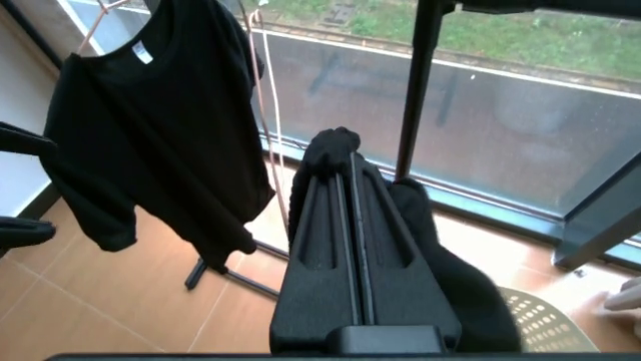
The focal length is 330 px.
- Depth to point <468, 127>, please. [inches] Round it.
- Approx. 42 inches
- From the viewpoint of this shot, is point <151, 346> under 30 inches away? Write 1 for yes and 0 for no.
- 0
- Is point <581, 238> nearer the camera than point <119, 333>, or is it the reverse?
- Point <581, 238>
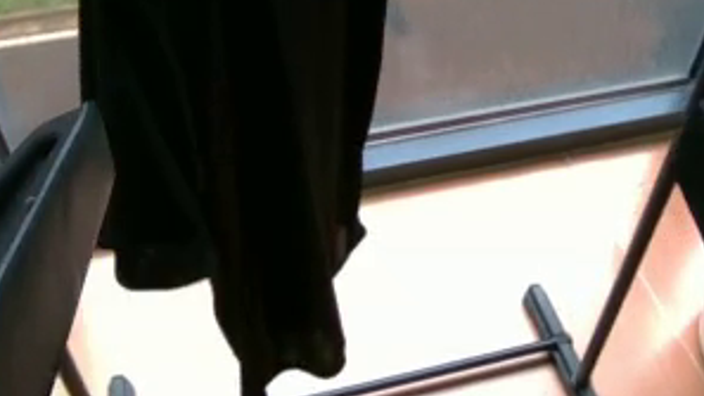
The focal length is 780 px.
- Depth to point <453, 107>, please. [inches] Round it.
- Approx. 64 inches
- From the viewpoint of this shot, is point <653, 100> under 40 inches away? Write 1 for yes and 0 for no.
- 0
- Is point <112, 302> nearer the camera than point <584, 98>, or is it the reverse?
- Point <112, 302>
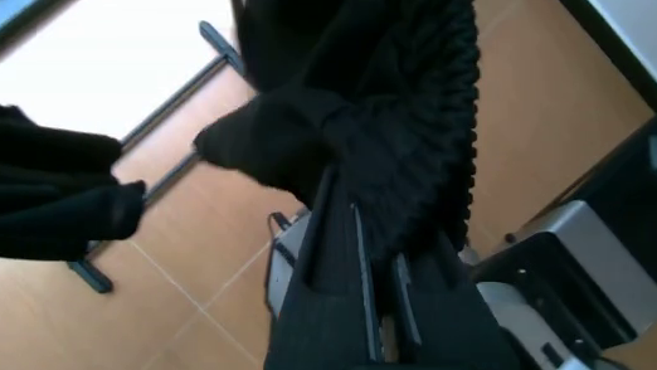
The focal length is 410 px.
- Depth to point <477, 209>, please. [inches] Round it.
- Approx. 55 inches
- From the viewpoint of this shot, is point <495, 88> under 90 inches away? Write 1 for yes and 0 for no.
- 1
- Is point <92, 82> nearer the camera than point <520, 107>, or is it the reverse?
- Point <92, 82>
